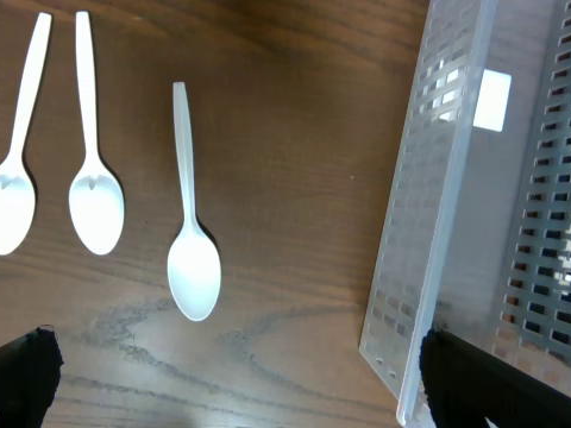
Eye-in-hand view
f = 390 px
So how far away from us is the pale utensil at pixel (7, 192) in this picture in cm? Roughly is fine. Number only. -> 27
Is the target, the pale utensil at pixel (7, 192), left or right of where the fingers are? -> left
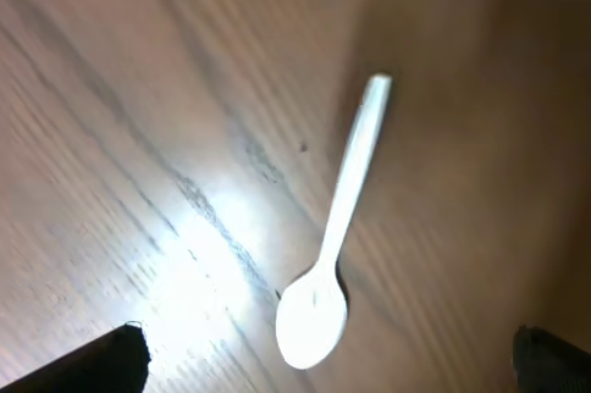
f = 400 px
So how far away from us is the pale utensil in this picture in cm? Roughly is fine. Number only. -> 22
